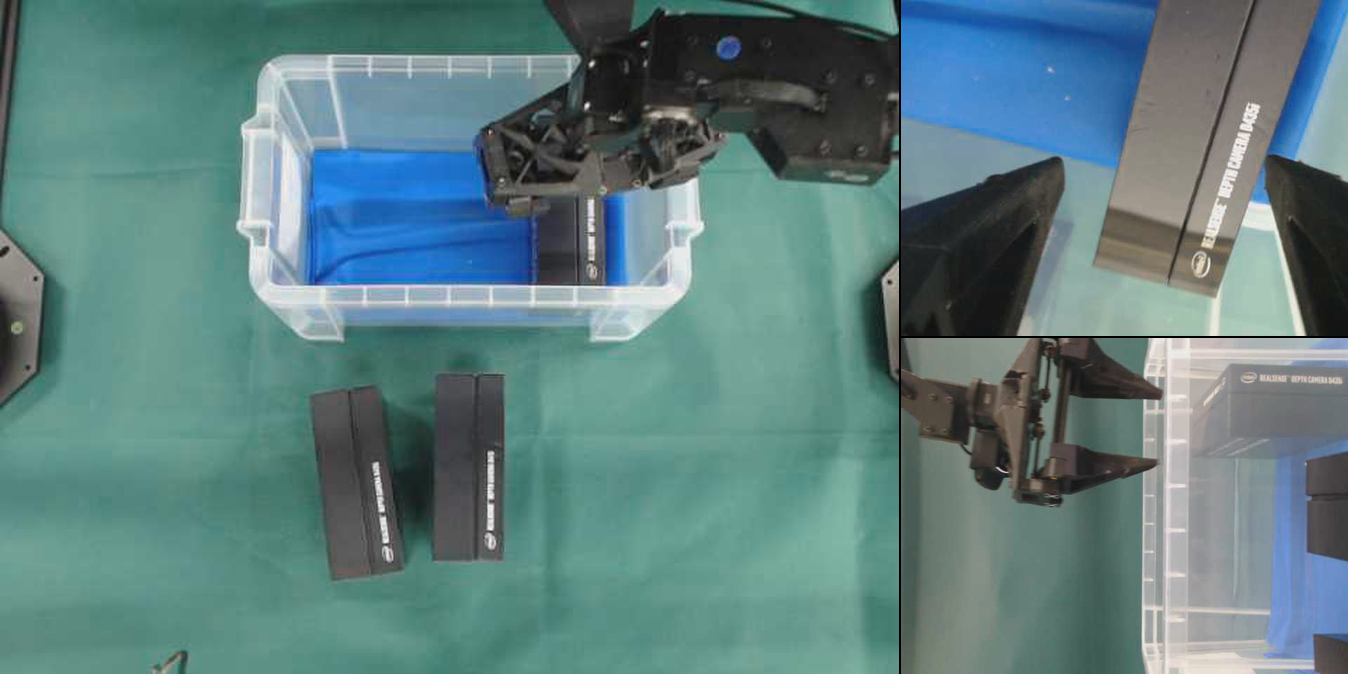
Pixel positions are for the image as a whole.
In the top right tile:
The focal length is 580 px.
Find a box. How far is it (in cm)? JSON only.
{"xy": [1215, 98], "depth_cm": 20.6}
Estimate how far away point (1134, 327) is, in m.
0.40
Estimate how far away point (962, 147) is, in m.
0.34
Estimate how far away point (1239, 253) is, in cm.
36.5
